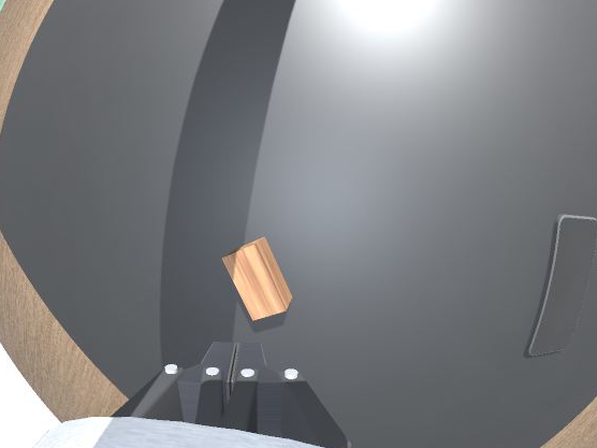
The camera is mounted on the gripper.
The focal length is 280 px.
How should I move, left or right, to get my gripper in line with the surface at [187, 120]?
left
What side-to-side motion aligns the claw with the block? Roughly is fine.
right by 0.01 metres
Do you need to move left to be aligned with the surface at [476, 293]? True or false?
false
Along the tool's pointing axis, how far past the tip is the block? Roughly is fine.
0.10 metres
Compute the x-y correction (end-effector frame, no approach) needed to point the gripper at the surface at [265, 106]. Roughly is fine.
right by 0.02 metres, up by 0.16 metres
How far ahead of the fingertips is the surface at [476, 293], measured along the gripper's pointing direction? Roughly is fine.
0.07 metres
